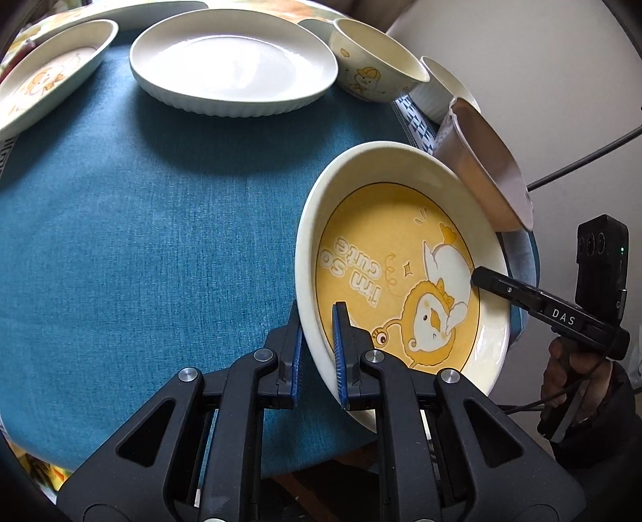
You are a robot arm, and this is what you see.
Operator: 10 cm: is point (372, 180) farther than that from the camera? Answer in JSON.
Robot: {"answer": true}
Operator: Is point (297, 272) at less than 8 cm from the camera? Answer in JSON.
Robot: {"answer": false}
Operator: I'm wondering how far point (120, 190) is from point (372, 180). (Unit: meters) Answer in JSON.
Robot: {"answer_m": 0.161}
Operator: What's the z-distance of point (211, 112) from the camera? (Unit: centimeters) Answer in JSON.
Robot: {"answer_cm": 12.4}
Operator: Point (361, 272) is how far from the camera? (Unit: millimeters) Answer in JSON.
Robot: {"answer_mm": 143}
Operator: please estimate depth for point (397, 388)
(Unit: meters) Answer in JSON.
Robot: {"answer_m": 0.063}
